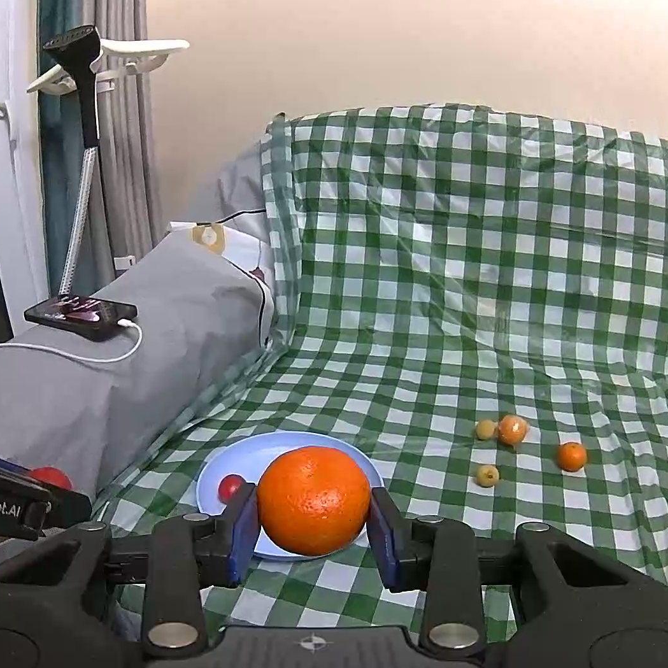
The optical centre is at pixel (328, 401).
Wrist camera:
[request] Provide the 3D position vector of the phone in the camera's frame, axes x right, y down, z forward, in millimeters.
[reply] (-258, -78, 513)
